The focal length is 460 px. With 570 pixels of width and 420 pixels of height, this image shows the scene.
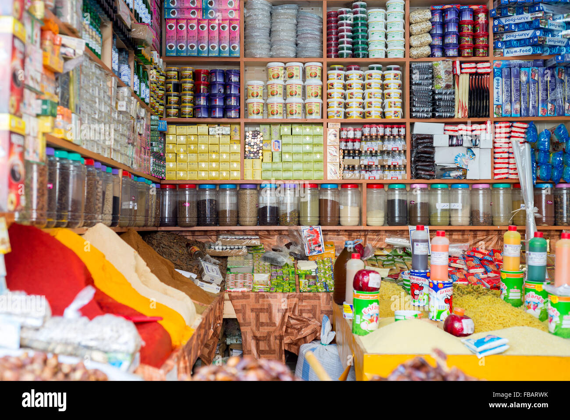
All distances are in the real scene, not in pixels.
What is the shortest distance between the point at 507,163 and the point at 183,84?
8.67 feet

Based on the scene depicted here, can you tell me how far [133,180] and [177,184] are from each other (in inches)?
35.8

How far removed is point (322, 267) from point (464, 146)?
1.55 metres

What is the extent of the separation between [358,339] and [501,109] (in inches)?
110

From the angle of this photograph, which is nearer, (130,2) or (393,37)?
(130,2)

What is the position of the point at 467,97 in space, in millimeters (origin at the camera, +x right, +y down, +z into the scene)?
(1452, -892, 3656)

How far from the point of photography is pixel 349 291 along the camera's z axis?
6.61 ft

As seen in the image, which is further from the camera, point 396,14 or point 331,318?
point 396,14

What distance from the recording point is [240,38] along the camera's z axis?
3627mm

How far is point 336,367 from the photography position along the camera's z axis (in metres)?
2.33

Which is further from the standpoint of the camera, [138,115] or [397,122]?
[397,122]

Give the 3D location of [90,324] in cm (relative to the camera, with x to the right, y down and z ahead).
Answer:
(-53, 31, 124)

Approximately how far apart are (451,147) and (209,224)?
6.59 ft

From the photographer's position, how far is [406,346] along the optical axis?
1480 mm

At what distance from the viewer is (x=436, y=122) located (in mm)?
3666

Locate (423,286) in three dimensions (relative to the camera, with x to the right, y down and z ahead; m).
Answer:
(0.58, 0.32, 1.92)

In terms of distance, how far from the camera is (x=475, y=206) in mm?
3660

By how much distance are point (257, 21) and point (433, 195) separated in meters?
1.96

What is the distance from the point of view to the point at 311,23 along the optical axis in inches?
144

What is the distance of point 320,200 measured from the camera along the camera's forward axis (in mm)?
3609

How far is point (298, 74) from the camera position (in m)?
3.61
